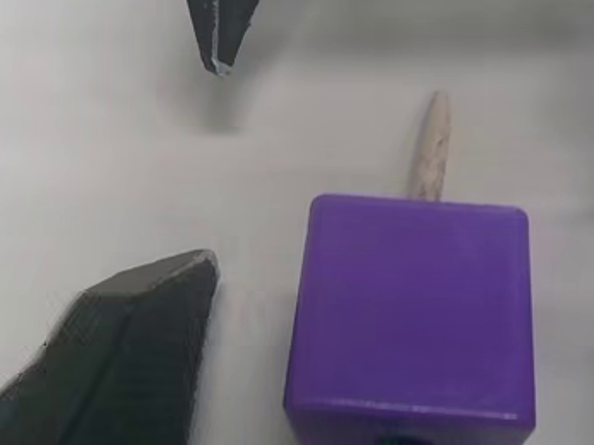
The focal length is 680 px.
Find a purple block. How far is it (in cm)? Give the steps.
Position in the image: (413, 327)
Endpoints: (293, 327), (533, 347)
Size in the image = √((533 − 293)² + (347 − 327)²) = 241 px
Real size ≈ 2.8 cm
Depth = focal length × real size ÷ size in the image = 680 × 2.8 ÷ 241 = 7.9 cm
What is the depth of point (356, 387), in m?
0.08
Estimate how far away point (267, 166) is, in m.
0.12
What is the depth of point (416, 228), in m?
0.09
